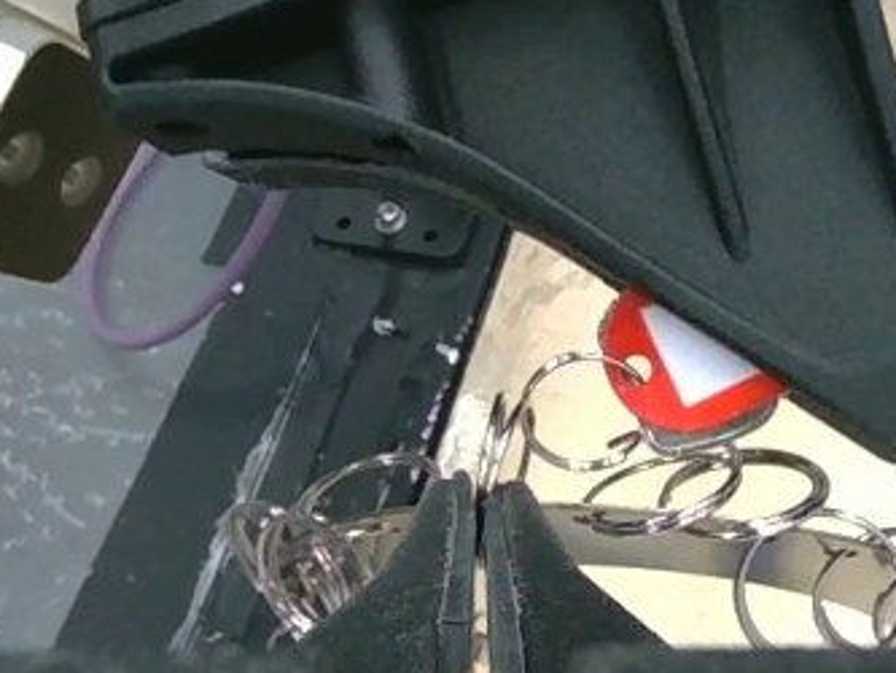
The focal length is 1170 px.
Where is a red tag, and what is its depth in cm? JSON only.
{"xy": [700, 391], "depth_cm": 15.2}
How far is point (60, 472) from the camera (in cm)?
46.5
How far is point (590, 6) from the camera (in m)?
0.154
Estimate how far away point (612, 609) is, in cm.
9.6
